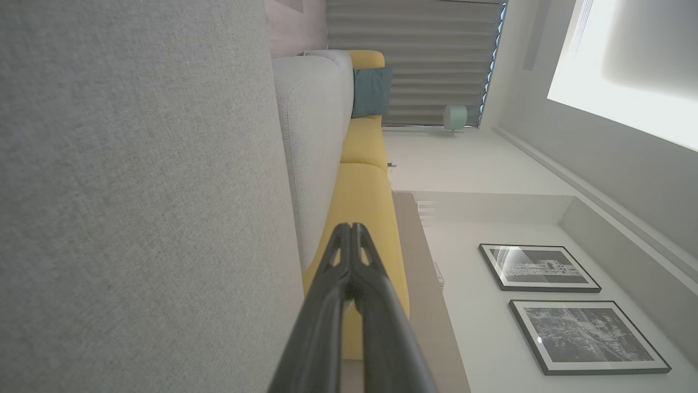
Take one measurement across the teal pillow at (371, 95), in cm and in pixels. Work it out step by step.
Physical size ≈ 43.3 cm
Opposite edges: (371, 114), (373, 68)
Size in pixels = sqrt((373 - 371)^2 + (114 - 68)^2) = 46 px
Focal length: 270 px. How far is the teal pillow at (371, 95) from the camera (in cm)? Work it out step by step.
Depth = focal length * physical size / size in pixels = 270 * 43.3 / 46 = 254.2 cm
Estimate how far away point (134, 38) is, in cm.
13.8
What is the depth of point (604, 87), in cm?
205.5
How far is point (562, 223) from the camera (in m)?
2.155
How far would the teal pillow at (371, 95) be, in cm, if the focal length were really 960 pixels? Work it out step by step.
Depth = focal length * physical size / size in pixels = 960 * 43.3 / 46 = 903.7 cm
